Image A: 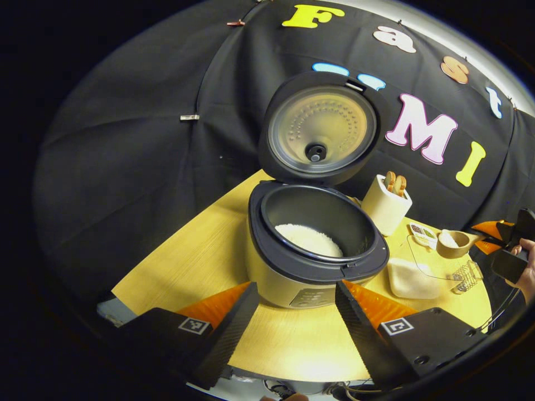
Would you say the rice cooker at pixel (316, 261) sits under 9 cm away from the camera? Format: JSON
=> {"answer": false}
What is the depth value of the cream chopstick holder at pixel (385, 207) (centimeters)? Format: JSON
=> {"answer_cm": 45.9}
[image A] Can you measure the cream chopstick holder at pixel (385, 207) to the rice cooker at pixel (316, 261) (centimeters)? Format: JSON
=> {"answer_cm": 39.8}
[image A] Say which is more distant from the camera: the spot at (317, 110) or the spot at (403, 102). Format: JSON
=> {"answer": "spot at (403, 102)"}
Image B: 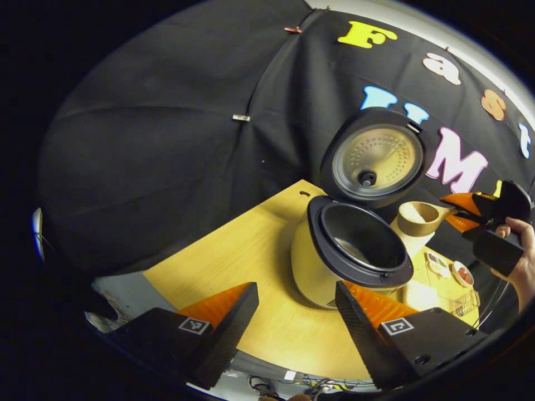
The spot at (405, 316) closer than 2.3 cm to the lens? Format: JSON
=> {"answer": false}
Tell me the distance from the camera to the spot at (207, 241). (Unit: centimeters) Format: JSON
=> {"answer_cm": 39.7}
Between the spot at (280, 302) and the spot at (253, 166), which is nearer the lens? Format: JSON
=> {"answer": "spot at (280, 302)"}
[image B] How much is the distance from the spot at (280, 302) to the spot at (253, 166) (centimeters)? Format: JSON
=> {"answer_cm": 79.0}
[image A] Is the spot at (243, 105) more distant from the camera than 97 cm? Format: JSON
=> {"answer": false}
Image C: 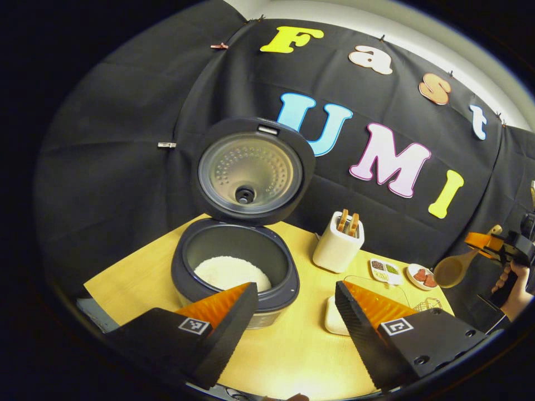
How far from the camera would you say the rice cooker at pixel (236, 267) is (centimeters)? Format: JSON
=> {"answer_cm": 39.1}
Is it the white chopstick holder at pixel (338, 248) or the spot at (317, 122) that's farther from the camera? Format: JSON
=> {"answer": "spot at (317, 122)"}
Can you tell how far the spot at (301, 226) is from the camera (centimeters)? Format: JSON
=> {"answer_cm": 82.8}
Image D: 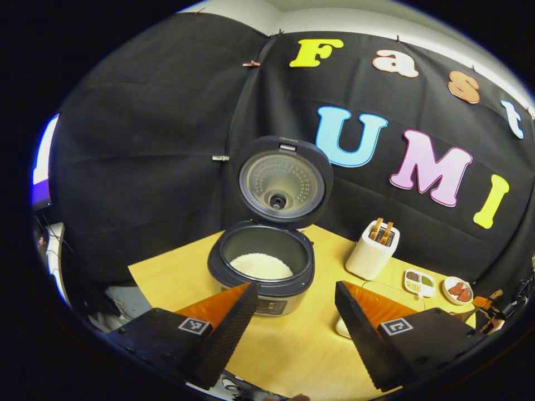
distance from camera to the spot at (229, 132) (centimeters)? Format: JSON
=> {"answer_cm": 98.7}
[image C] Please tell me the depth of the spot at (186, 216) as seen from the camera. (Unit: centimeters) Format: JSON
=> {"answer_cm": 96.9}
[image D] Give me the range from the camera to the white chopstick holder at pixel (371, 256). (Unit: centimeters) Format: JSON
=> {"answer_cm": 45.0}
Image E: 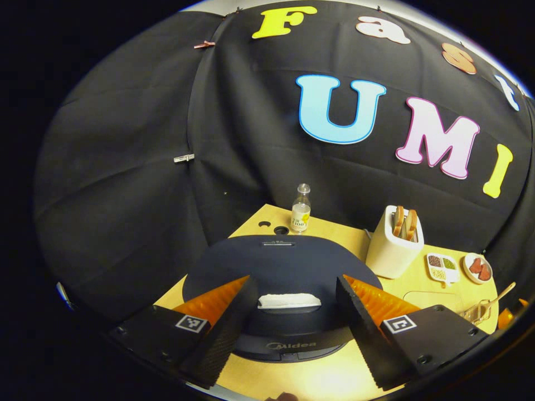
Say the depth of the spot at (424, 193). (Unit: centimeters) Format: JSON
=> {"answer_cm": 48.8}
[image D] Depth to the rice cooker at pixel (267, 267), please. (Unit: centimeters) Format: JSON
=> {"answer_cm": 44.5}
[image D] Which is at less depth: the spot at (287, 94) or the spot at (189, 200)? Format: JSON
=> {"answer": "spot at (287, 94)"}
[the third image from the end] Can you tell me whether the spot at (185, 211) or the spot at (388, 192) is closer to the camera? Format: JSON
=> {"answer": "spot at (388, 192)"}
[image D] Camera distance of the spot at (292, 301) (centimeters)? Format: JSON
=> {"answer_cm": 28.3}
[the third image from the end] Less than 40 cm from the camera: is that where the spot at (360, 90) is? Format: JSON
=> {"answer": false}
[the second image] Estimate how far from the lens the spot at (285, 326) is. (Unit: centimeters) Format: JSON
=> {"answer_cm": 24.6}
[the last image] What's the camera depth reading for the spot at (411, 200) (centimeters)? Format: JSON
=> {"answer_cm": 52.6}
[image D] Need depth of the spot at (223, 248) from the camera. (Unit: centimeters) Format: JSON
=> {"answer_cm": 38.3}
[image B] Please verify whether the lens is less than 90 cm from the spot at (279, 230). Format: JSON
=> {"answer": true}
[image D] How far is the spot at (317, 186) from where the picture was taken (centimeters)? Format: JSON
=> {"answer_cm": 38.5}
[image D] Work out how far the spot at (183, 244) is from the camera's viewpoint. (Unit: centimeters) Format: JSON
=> {"answer_cm": 102.4}
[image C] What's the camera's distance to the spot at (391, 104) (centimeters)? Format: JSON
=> {"answer_cm": 55.0}
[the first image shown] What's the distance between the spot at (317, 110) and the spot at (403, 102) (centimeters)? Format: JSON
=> {"answer_cm": 63.1}
